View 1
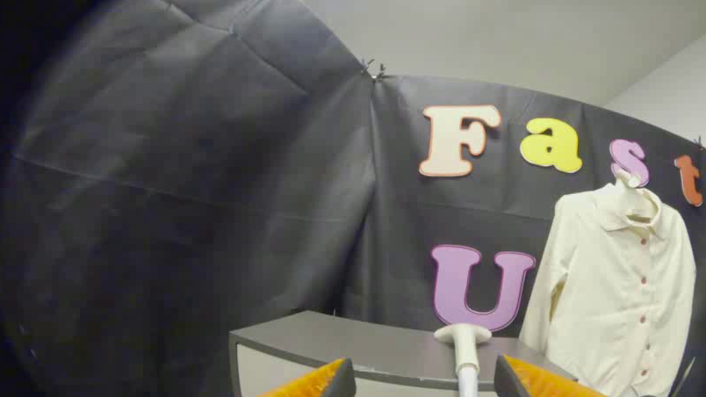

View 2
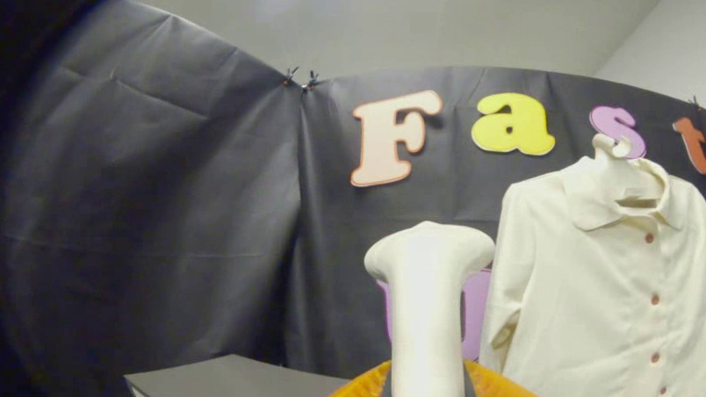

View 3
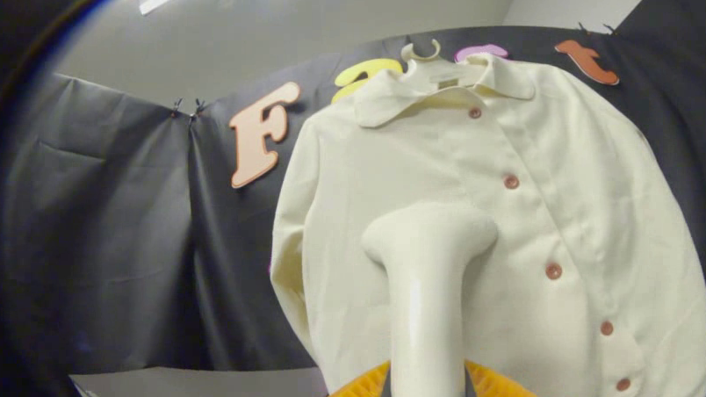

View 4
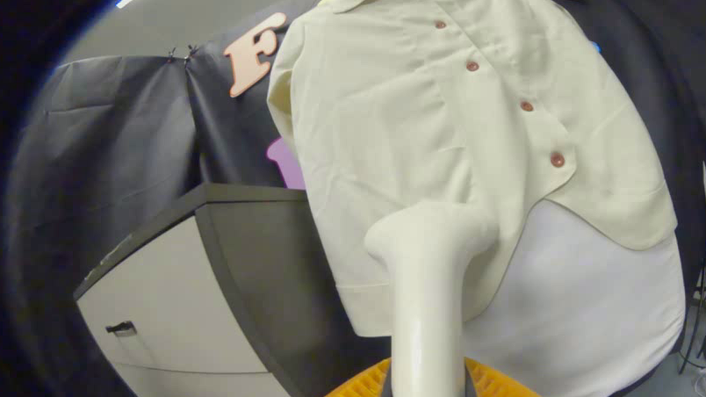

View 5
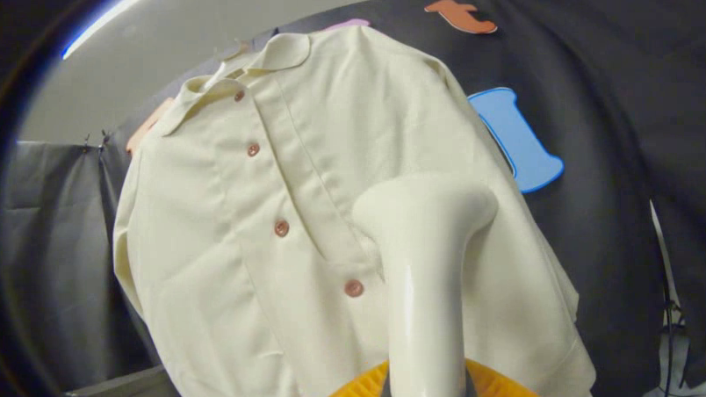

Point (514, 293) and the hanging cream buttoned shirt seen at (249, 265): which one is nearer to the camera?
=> point (514, 293)
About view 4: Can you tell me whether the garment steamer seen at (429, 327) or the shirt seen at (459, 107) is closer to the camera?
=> the garment steamer
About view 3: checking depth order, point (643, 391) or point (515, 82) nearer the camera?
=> point (643, 391)
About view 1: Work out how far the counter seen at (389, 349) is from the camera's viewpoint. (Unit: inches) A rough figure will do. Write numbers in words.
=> sixteen inches
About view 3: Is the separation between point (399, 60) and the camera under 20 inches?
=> nope
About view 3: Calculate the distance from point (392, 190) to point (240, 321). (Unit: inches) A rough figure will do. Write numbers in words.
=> twenty-four inches
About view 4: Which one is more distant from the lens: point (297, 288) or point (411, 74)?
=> point (411, 74)
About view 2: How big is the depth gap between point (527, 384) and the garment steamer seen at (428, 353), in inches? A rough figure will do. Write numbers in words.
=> four inches
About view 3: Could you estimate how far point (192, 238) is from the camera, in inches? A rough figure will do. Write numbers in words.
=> twenty-eight inches
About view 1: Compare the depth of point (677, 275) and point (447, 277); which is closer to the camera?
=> point (677, 275)
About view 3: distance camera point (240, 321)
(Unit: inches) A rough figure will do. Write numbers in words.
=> twenty-five inches
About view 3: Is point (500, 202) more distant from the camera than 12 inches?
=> nope
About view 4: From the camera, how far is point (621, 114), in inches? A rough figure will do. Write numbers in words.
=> eight inches
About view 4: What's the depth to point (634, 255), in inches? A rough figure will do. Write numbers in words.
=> seven inches
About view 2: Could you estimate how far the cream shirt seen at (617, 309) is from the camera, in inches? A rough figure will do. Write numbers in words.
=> eight inches
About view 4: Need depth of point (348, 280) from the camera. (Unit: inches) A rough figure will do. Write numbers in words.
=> eleven inches
